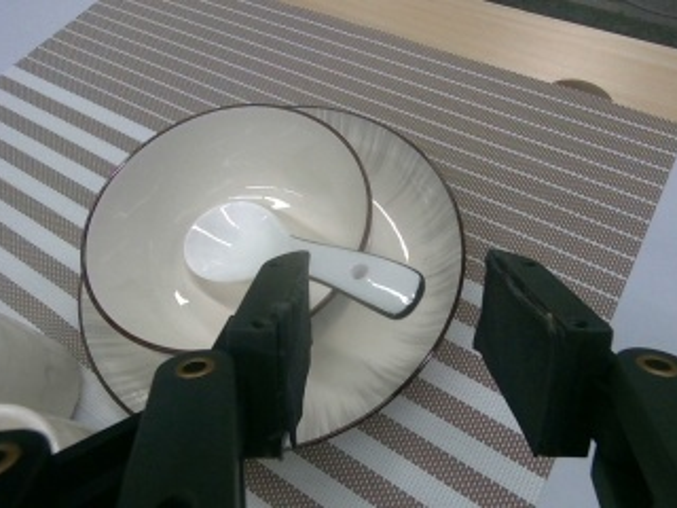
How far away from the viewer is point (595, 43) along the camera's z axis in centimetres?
33.7

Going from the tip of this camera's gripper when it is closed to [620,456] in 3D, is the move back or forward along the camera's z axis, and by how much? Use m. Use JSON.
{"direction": "back", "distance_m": 0.047}

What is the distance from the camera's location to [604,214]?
24.1 centimetres

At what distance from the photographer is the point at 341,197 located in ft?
0.669

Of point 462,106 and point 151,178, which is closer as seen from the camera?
point 151,178

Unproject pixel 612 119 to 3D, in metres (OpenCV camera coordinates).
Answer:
(0.166, -0.082, 0.272)

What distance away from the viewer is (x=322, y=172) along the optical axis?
20.9 cm

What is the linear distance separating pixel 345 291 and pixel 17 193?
0.259 meters

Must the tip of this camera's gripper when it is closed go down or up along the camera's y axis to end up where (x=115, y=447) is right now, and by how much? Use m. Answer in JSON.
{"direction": "down", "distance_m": 0.020}

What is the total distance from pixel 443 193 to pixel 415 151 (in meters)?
0.029

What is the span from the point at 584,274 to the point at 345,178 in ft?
0.432

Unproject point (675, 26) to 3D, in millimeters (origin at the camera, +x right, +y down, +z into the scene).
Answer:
(976, -658, 1285)

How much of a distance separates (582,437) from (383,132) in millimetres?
197

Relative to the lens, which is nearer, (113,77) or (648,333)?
(648,333)

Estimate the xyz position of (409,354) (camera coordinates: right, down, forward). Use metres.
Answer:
(0.030, 0.043, 0.195)

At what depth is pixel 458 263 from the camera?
20.2 centimetres

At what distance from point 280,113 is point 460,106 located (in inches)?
5.47

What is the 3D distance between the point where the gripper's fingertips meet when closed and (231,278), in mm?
105

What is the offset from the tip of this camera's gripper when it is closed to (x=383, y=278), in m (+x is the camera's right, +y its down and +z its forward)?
(0.001, 0.001, 0.032)

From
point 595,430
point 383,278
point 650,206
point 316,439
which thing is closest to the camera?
point 595,430

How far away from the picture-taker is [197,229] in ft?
0.731

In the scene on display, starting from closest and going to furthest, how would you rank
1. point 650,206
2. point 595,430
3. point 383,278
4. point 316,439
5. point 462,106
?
point 595,430 < point 383,278 < point 316,439 < point 650,206 < point 462,106

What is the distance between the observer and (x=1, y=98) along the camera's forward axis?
0.347 meters

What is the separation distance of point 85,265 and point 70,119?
7.93 inches

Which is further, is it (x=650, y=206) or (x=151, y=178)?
(x=650, y=206)

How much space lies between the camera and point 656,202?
0.792ft

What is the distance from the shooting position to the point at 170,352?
158mm
